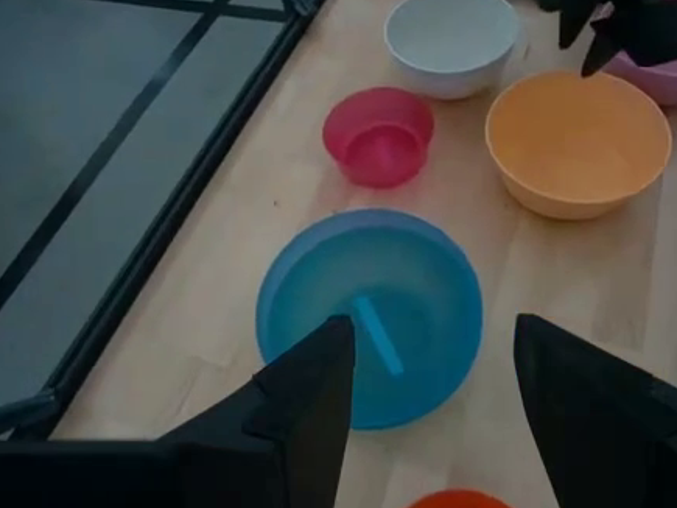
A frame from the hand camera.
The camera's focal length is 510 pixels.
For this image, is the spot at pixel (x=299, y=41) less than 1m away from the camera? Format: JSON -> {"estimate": true}
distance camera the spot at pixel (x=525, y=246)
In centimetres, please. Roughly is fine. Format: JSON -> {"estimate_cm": 47}
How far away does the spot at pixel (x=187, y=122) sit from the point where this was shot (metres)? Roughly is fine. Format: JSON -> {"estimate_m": 1.76}
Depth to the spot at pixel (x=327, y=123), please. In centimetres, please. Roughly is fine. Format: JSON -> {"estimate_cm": 54}
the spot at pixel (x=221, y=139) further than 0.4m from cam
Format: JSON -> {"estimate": true}
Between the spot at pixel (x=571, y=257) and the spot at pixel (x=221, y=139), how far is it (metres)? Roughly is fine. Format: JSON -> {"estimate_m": 0.40}
